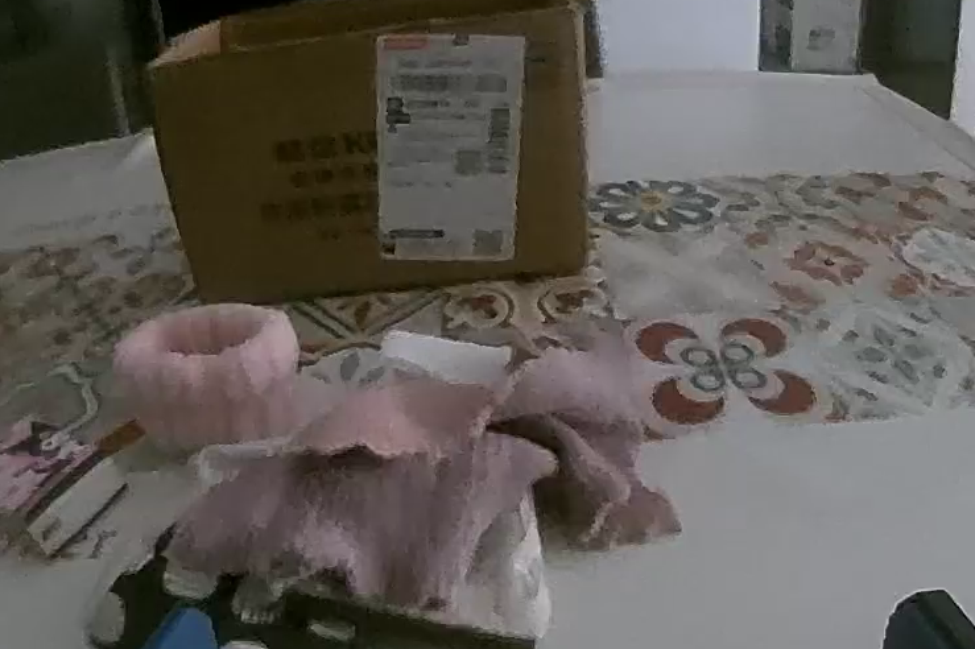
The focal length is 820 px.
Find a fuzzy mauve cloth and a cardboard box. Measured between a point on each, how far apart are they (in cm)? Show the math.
Fuzzy mauve cloth: pixel (385, 497), depth ≈ 25.6 cm
Cardboard box: pixel (377, 140), depth ≈ 40.7 cm
Gap in the image plane ≈ 16.3 cm
Depth gap = 40.7 − 25.6 = 15.1 cm
Distance = √(gap in the image plane² + depth gap²) = √(16.3² + 15.1²) = 22.2 cm
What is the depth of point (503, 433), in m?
0.30
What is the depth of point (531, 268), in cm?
46.0
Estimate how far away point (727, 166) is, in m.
0.60
